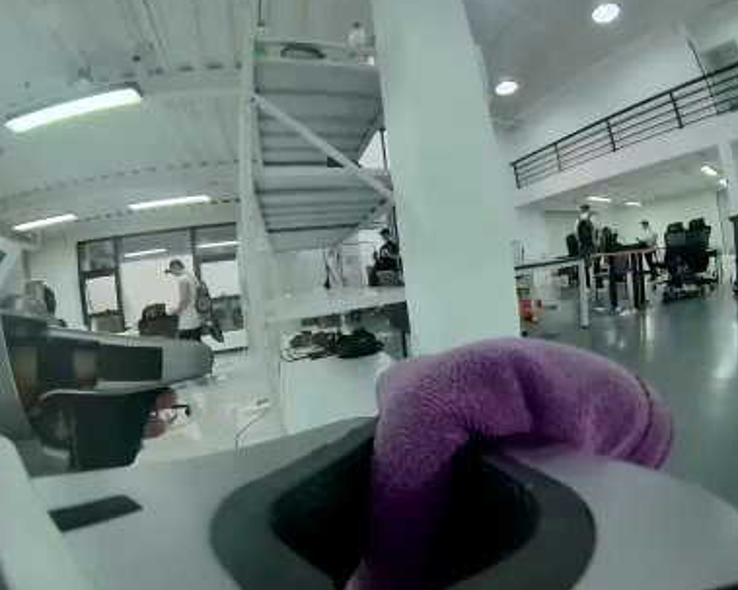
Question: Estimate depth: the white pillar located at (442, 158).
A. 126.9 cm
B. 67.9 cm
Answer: B. 67.9 cm

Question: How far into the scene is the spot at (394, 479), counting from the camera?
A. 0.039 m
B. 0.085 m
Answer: B. 0.085 m

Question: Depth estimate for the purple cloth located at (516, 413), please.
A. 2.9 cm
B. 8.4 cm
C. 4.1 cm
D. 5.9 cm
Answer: B. 8.4 cm

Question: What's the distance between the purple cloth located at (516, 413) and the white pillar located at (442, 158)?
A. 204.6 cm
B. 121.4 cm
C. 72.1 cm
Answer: C. 72.1 cm

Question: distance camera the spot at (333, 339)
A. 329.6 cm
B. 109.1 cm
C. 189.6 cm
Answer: C. 189.6 cm

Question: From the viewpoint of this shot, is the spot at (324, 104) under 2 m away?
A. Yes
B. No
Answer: A. Yes

